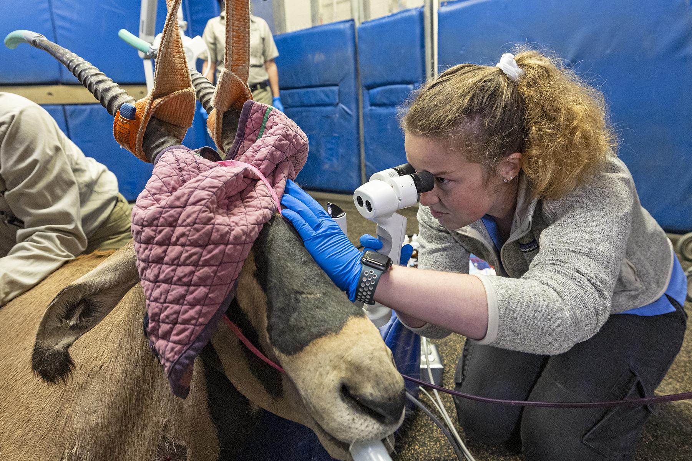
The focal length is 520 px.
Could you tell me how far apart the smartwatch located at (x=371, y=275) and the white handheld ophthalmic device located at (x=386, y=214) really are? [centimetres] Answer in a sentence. Going straight from the smartwatch located at (x=371, y=275) to the white handheld ophthalmic device located at (x=386, y=214) covers 14.4 centimetres.
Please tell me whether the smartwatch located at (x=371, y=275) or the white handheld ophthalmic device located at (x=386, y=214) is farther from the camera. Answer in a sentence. Comparing the smartwatch located at (x=371, y=275) with the white handheld ophthalmic device located at (x=386, y=214), the object at greater depth is the white handheld ophthalmic device.
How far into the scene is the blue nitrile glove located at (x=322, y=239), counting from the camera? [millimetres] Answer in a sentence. The depth of the blue nitrile glove located at (x=322, y=239) is 705 millimetres.
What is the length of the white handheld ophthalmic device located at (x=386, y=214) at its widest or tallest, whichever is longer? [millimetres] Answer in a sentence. The physical length of the white handheld ophthalmic device located at (x=386, y=214) comes to roughly 258 millimetres.
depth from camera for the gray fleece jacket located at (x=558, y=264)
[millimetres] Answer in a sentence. The gray fleece jacket located at (x=558, y=264) is at a depth of 818 millimetres.
